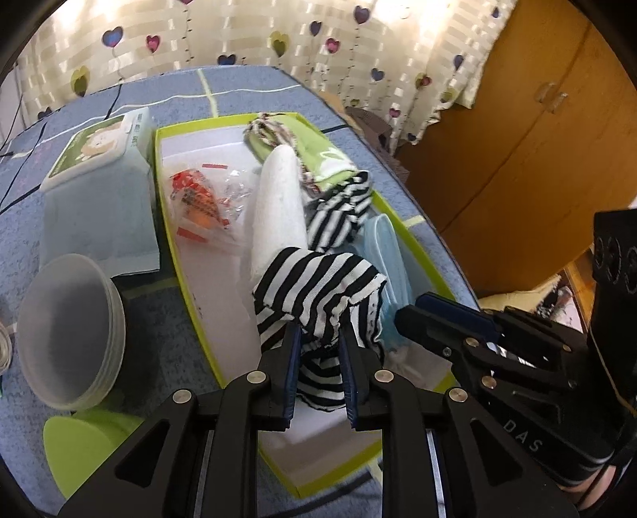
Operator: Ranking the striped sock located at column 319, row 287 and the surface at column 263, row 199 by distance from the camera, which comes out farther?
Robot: surface at column 263, row 199
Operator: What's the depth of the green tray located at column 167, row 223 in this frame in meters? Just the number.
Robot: 0.121
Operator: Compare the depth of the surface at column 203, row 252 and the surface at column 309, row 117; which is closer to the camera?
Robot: surface at column 203, row 252
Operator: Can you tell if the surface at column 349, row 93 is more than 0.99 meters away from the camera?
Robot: Nope.
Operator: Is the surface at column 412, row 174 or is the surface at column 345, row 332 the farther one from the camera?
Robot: surface at column 412, row 174
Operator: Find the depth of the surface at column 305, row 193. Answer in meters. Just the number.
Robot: 0.171
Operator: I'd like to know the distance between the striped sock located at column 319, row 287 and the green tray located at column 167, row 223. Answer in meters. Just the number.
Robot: 0.094
